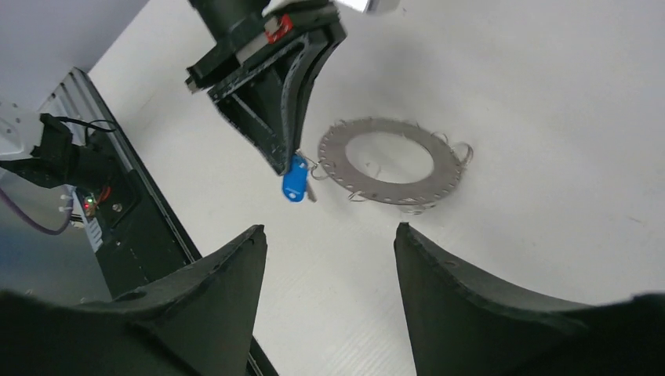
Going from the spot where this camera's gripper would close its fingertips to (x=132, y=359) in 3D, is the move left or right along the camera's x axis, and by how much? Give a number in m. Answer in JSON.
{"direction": "left", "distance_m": 0.032}

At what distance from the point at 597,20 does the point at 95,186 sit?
2.285 ft

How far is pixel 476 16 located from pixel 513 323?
0.43 m

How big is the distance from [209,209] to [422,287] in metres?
0.41

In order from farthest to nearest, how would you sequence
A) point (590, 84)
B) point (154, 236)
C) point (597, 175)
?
point (154, 236) > point (590, 84) > point (597, 175)

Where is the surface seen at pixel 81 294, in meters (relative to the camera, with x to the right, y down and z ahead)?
(-0.386, 0.159, 0.515)

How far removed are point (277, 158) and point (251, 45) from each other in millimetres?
96

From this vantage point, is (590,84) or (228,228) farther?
(228,228)

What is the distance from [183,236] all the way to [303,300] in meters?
0.21

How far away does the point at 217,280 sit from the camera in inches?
3.40

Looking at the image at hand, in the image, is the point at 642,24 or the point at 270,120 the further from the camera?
the point at 642,24

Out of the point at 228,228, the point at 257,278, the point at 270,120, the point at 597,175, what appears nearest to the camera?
the point at 257,278

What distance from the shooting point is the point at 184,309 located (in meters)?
0.07

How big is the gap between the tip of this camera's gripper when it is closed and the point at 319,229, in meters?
0.24

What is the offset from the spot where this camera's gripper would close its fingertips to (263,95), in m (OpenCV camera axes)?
(-0.049, -0.087, 0.096)

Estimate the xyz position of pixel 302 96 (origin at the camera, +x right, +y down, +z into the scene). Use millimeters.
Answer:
(-23, -71, 256)

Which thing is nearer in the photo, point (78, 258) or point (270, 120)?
point (270, 120)

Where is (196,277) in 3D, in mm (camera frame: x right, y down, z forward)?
(-35, 22, 87)

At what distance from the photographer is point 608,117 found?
0.31 metres

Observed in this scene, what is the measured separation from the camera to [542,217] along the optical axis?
0.31m

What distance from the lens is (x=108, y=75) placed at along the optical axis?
0.65m

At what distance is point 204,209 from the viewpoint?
1.527 ft

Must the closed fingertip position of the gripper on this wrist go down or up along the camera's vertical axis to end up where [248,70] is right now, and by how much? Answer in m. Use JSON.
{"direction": "up", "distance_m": 0.099}

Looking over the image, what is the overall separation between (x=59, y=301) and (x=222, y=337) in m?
0.61

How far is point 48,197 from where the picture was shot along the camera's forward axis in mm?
615

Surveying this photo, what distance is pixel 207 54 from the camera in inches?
8.74

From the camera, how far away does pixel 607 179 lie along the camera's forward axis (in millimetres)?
298
